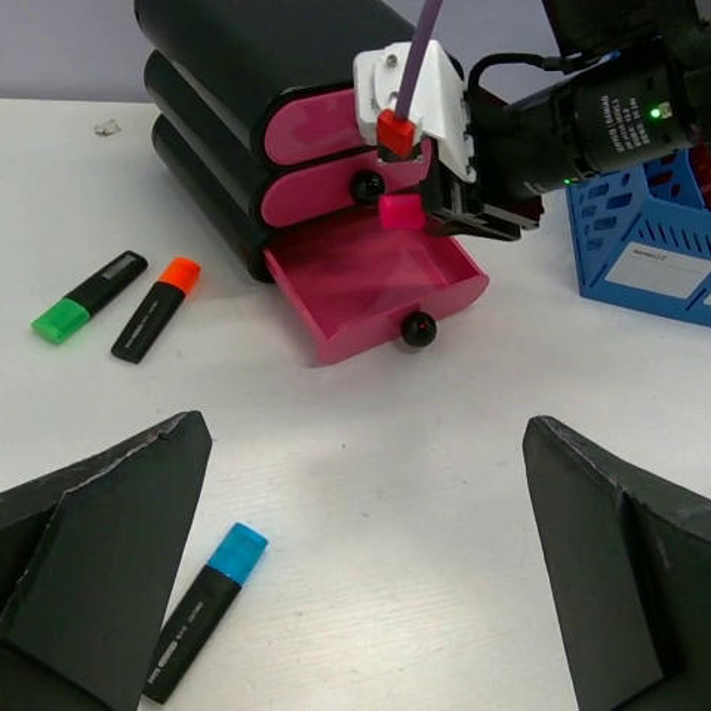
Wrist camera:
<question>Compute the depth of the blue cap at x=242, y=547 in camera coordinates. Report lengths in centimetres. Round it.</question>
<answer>Approximately 36 centimetres.</answer>
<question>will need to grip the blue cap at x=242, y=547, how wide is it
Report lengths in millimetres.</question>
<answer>About 24 millimetres, judging by the image.</answer>
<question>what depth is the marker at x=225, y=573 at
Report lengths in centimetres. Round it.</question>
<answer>The depth is 35 centimetres.</answer>
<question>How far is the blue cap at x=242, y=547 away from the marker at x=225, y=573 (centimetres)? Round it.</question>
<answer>roughly 2 centimetres</answer>
